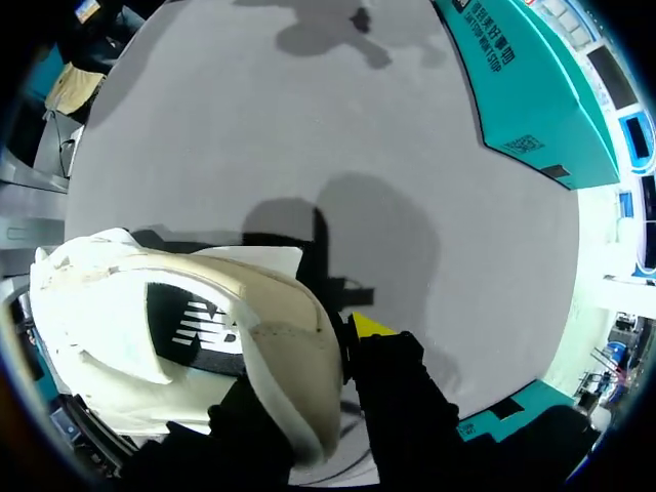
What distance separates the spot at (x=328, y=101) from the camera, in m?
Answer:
0.179 m, roughly.
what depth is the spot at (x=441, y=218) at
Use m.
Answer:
Close to 0.189 m.
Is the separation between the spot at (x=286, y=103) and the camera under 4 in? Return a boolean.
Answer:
False
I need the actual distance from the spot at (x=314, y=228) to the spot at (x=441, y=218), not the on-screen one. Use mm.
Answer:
120 mm or so.
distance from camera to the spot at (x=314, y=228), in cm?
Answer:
Its depth is about 17.9 cm.
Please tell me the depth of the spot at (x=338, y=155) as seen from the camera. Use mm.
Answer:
Maybe 180 mm.
